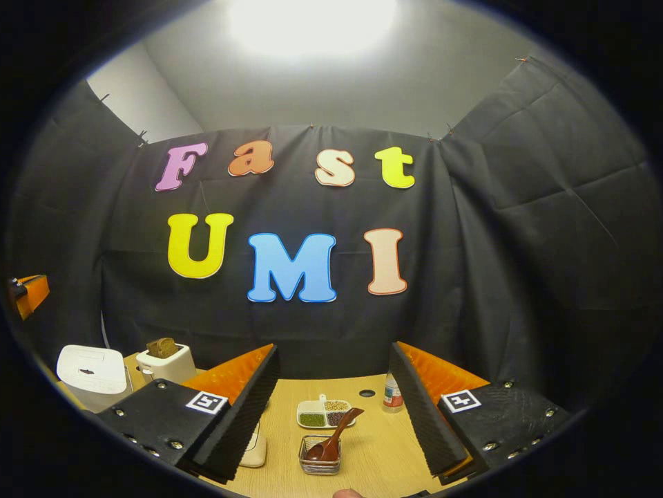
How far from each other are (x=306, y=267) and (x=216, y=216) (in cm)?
47.4

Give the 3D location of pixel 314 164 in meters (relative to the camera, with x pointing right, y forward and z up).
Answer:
(-0.080, 0.976, 0.453)

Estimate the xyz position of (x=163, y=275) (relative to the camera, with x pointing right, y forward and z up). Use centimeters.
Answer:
(-75.9, 78.1, -13.0)

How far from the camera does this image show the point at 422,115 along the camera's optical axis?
1864mm

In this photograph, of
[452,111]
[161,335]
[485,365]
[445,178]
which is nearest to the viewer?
[485,365]

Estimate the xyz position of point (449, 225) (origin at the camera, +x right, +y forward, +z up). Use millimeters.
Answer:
(534, 895, 121)

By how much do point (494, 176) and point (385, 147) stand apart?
587 mm

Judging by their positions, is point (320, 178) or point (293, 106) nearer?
point (320, 178)

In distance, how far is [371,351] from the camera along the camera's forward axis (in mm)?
825

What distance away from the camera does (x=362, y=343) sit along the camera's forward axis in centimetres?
83.0

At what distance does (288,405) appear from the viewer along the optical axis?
0.521 metres

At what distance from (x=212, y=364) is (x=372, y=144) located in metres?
1.434

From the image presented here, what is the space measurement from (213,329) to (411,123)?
2.736 meters

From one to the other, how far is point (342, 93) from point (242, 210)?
189.9 centimetres

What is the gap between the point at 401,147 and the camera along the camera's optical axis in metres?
1.044

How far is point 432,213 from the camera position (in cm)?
94.0

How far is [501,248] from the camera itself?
0.641 meters

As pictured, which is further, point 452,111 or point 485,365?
point 452,111

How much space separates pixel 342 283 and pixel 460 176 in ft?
2.641

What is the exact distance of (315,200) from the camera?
934mm

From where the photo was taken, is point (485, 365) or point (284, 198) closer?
point (485, 365)

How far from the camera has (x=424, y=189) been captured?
38.40 inches

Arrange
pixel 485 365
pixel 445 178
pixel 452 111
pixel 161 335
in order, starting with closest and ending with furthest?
1. pixel 485 365
2. pixel 161 335
3. pixel 445 178
4. pixel 452 111
